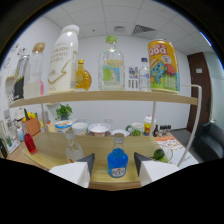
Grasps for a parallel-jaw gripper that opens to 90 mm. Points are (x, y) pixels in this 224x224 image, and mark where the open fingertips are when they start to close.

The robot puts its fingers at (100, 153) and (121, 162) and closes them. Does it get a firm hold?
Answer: No

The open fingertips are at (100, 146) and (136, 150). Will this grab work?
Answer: Yes

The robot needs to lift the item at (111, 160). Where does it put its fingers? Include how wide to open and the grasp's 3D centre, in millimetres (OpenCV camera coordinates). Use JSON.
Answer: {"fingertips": [[103, 150], [132, 151]], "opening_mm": 51, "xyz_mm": [11, 67, 141]}

